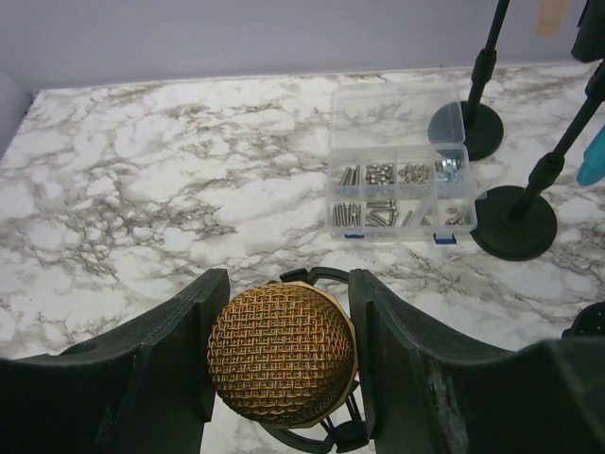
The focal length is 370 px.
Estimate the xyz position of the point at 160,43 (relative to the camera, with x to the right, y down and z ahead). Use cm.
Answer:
(-27.1, -34.6, 68.7)

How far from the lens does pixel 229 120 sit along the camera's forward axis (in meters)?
0.684

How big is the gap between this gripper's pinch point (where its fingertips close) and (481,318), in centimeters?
39.9

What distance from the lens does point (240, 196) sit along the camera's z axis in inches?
23.89

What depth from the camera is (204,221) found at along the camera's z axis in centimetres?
59.8

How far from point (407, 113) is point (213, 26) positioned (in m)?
0.368

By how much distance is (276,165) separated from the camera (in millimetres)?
620

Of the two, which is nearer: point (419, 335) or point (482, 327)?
point (419, 335)

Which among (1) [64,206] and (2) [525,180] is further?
(1) [64,206]

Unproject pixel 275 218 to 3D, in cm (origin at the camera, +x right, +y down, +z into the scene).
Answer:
(-4.6, -1.7, 57.7)

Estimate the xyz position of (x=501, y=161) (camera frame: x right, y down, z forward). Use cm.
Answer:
(29.3, -10.1, 55.0)

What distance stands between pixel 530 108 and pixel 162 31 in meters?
0.642

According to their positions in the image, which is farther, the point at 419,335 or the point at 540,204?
the point at 540,204

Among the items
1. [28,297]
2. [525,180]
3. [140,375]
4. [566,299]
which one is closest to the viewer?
[140,375]

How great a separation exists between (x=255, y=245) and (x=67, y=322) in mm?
314

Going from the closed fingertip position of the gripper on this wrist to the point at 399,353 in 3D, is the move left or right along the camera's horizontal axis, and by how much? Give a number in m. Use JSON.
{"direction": "right", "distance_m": 0.026}

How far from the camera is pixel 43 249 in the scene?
2.078ft

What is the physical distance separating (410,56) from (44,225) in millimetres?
713

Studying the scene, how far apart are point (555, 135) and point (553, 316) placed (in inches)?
10.94

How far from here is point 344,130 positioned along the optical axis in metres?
0.627

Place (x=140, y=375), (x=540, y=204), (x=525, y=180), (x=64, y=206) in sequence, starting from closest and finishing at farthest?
1. (x=140, y=375)
2. (x=540, y=204)
3. (x=525, y=180)
4. (x=64, y=206)

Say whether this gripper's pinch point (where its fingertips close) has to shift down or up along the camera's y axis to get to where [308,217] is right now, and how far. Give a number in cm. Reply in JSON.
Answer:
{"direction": "up", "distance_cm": 3.8}

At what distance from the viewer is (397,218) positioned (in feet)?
1.767

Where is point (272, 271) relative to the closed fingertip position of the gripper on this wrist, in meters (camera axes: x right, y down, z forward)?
(-0.041, 0.043, 0.391)

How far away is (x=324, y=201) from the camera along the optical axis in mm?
575

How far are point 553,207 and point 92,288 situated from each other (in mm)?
695

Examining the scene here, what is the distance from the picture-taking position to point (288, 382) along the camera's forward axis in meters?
0.107
